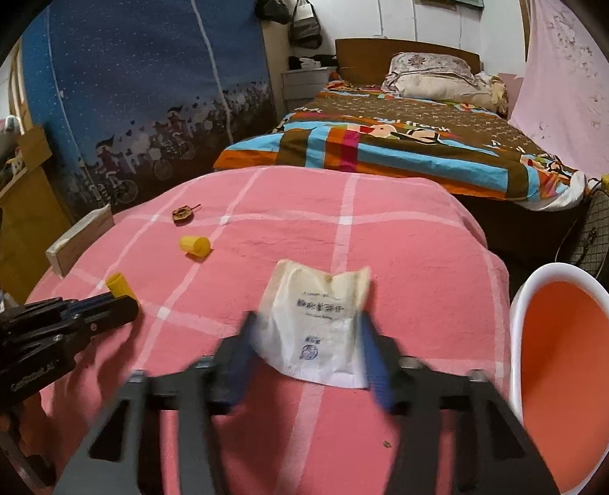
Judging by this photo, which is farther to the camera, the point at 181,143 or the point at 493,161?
the point at 181,143

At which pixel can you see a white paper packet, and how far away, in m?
(317, 330), 0.116 m

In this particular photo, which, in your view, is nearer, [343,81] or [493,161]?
[493,161]

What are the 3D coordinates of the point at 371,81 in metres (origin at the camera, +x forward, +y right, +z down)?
(1.833, 0.639, -1.593)

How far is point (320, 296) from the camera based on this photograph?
127 millimetres

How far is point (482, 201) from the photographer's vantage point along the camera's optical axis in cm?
46.9

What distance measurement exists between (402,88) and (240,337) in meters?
1.917

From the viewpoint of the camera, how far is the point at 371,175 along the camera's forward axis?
250 millimetres

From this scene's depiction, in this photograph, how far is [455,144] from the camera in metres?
0.601

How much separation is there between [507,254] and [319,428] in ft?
2.441

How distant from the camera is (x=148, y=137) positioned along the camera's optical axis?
0.713 m

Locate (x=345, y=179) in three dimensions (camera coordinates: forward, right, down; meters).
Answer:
(0.233, 0.041, -0.069)

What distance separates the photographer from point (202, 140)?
0.998 m

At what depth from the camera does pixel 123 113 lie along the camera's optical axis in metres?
0.577

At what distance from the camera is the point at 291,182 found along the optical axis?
0.232 m

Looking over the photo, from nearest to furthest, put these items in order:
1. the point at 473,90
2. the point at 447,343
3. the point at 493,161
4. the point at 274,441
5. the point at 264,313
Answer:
the point at 274,441, the point at 447,343, the point at 264,313, the point at 493,161, the point at 473,90

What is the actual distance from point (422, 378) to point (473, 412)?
2.3 centimetres

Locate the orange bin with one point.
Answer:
(569, 369)

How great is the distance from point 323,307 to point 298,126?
802mm
